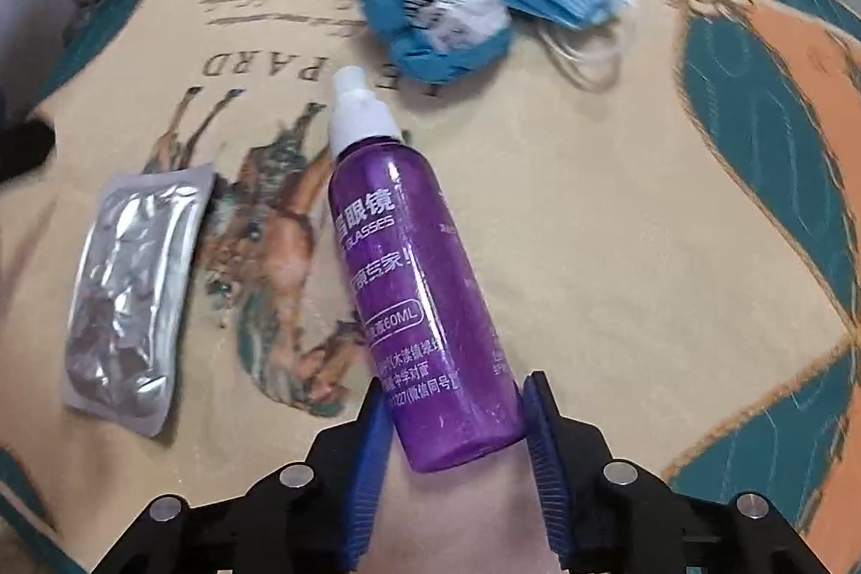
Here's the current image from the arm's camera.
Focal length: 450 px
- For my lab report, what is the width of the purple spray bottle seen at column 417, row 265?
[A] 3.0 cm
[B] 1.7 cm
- [A]
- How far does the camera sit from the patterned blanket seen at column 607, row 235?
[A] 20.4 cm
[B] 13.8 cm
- [B]
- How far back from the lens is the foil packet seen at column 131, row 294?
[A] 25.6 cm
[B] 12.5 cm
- [B]
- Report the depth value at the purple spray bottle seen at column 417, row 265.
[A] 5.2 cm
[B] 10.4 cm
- [B]
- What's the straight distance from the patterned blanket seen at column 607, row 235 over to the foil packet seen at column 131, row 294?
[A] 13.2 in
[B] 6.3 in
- [B]
